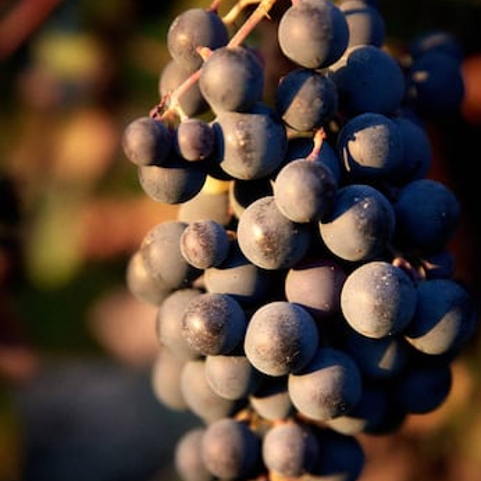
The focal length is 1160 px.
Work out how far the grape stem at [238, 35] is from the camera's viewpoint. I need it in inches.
8.3 inches

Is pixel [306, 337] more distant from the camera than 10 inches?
No

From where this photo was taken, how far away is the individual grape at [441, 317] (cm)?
22.1 centimeters

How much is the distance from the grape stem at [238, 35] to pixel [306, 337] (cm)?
5.6 centimeters

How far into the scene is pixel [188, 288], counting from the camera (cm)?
23.3 centimeters

